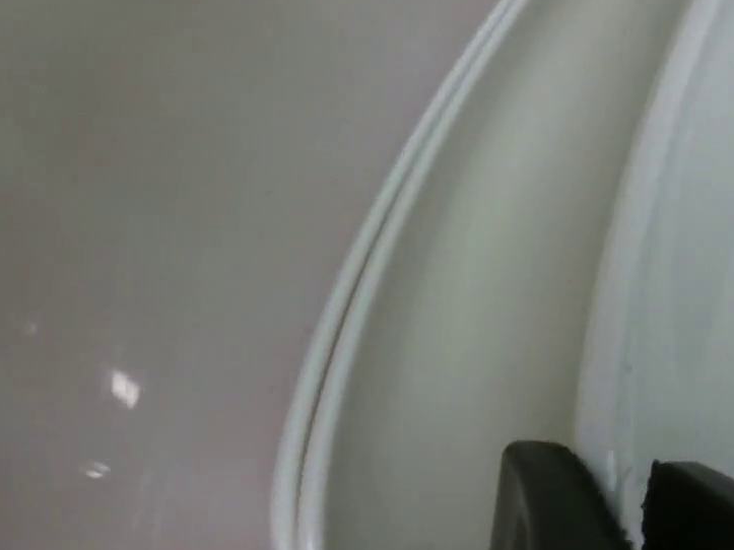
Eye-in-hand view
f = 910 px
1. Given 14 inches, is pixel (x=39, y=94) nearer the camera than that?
yes
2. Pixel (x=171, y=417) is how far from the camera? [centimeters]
16.9 centimeters
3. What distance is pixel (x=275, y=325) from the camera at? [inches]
7.3 inches
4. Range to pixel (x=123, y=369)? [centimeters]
16.6 centimeters
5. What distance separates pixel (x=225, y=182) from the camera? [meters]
0.186 meters
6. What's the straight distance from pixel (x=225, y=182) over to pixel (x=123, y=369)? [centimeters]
4.5 centimeters
